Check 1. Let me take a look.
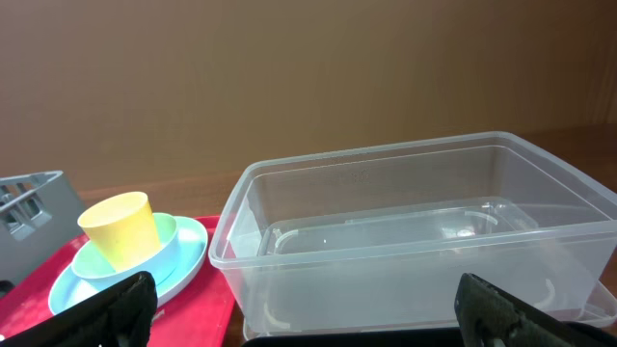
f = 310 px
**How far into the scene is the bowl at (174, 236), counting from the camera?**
0.36 m from the camera.

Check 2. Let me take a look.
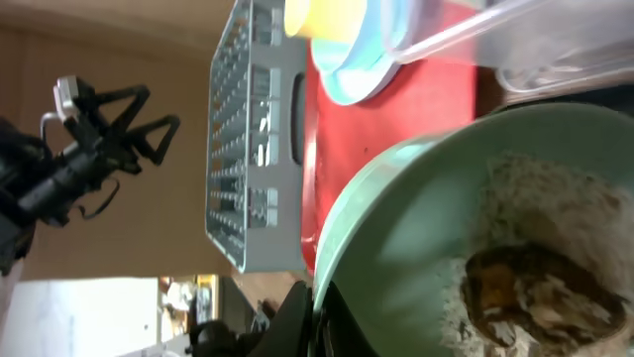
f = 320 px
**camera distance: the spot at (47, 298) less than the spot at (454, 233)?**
No.

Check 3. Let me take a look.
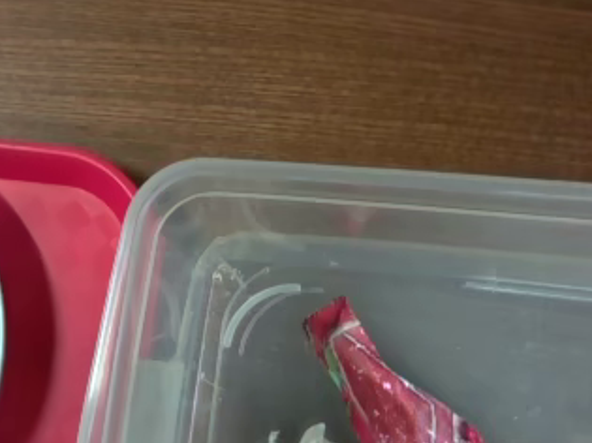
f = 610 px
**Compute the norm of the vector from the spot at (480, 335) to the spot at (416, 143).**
It comes to 0.08 m.

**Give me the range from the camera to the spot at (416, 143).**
The depth is 0.26 m.

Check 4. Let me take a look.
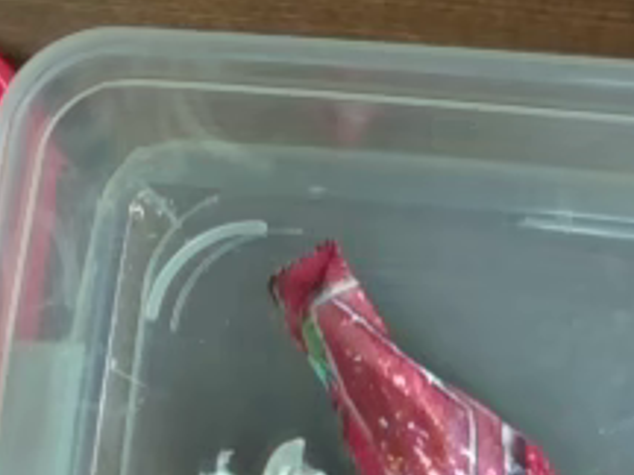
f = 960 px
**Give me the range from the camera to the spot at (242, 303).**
0.25 m from the camera.

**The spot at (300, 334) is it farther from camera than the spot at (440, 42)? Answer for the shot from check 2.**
No.

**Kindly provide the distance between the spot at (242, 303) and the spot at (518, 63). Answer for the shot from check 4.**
It comes to 0.11 m.

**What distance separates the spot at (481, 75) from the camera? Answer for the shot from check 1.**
It's about 0.54 m away.

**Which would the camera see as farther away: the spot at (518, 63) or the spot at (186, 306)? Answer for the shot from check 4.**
The spot at (186, 306).

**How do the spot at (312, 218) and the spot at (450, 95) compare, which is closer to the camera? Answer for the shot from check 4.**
Should be the spot at (450, 95).

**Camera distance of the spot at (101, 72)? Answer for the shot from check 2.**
Its depth is about 0.93 m.

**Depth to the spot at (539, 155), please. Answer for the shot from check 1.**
It's roughly 0.30 m from the lens.

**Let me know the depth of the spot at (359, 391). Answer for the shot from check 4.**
Approximately 0.23 m.

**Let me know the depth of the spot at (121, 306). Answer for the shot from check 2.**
The spot at (121, 306) sits about 2.24 m away.

